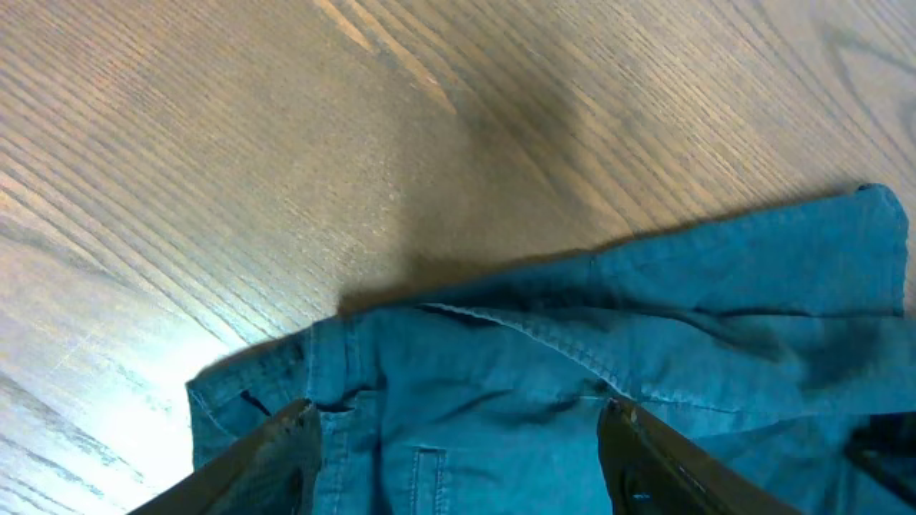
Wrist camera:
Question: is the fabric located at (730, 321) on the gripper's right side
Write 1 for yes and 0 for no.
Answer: 1

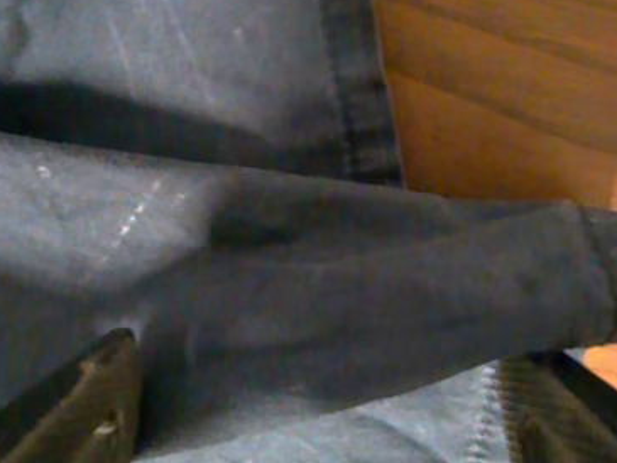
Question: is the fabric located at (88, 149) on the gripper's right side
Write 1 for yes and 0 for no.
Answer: 0

